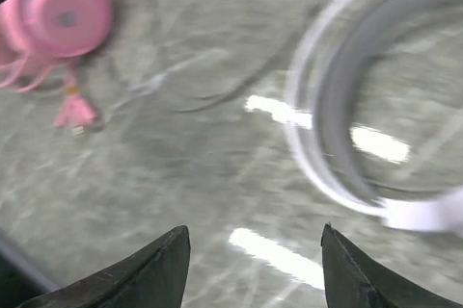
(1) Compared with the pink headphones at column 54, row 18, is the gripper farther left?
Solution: No.
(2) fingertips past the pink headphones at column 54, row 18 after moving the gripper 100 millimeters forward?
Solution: No.
